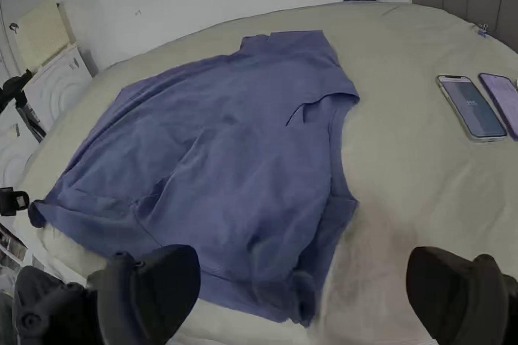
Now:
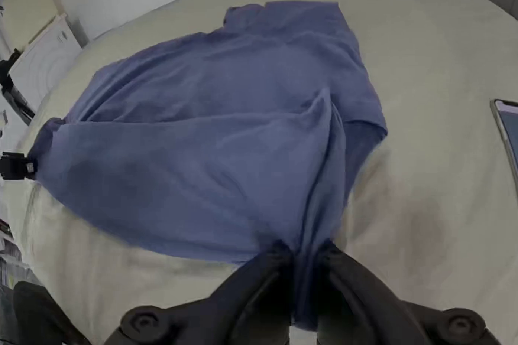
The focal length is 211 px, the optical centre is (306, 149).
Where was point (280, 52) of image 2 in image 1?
[287, 60]
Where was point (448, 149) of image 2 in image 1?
[402, 103]
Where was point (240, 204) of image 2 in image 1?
[269, 136]
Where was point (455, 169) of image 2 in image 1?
[408, 112]
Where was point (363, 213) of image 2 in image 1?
[347, 137]
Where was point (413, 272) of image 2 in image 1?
[387, 166]
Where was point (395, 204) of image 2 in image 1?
[368, 131]
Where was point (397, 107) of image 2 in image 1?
[365, 85]
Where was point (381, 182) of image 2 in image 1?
[357, 121]
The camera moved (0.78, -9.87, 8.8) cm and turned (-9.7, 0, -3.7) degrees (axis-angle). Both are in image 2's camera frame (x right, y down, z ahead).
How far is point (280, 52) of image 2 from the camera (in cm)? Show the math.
Same point in image 1: (287, 60)
Lens distortion: too large to triangulate
Estimated depth: about 22.0 cm
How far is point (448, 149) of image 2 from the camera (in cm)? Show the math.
Same point in image 1: (402, 103)
Lens distortion: too large to triangulate
Estimated depth: about 16.4 cm
